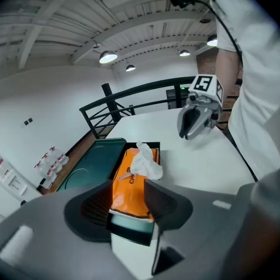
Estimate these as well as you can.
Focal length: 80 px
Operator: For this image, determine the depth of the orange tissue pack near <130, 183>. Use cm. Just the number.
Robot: 14.6
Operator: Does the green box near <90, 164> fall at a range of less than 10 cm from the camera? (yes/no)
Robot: No
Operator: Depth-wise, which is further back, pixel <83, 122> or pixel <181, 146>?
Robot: pixel <83, 122>
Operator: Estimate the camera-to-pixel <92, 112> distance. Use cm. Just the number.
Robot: 257.1
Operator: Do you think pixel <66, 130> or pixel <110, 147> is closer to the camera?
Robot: pixel <110, 147>
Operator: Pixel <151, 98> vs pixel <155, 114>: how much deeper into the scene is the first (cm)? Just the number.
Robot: 314.9
